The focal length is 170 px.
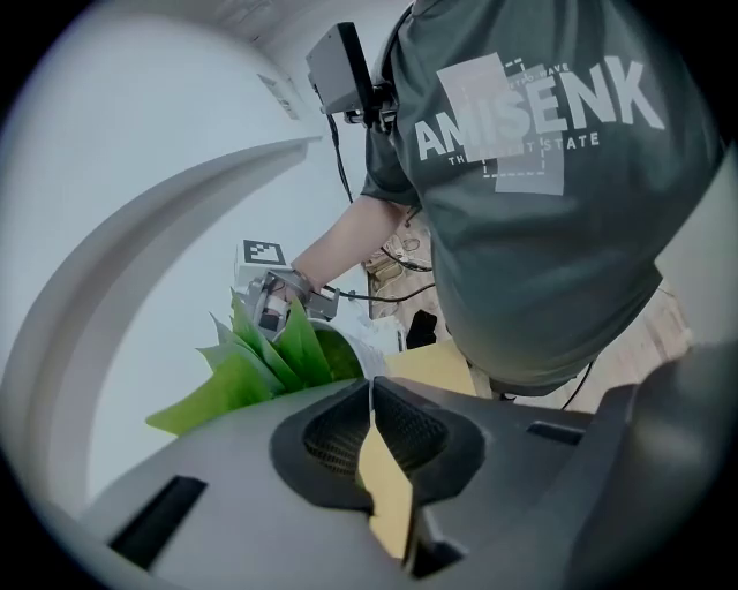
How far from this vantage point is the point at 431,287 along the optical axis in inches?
58.13

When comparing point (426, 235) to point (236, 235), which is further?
point (426, 235)

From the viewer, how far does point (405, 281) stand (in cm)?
164.9

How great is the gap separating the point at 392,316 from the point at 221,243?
1.03m

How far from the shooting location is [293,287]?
20.8 centimetres

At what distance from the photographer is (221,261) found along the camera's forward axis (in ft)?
1.63

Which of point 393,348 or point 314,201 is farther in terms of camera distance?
point 314,201

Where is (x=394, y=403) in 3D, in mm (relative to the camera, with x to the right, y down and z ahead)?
(13, 57, 82)

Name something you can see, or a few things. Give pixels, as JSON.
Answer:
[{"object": "leaves", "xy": [271, 352]}]

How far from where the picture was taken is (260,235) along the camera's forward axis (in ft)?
2.27

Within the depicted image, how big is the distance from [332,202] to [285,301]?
1.72 meters

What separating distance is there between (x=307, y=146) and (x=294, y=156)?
46.3 centimetres

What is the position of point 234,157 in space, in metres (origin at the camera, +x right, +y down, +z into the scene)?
(-0.560, -0.571, 0.496)

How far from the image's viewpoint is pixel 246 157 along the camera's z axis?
0.61 metres

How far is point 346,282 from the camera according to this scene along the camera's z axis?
1326mm

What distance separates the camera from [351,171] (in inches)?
76.24

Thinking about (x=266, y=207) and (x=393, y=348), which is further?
(x=393, y=348)

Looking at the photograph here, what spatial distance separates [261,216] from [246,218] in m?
0.10
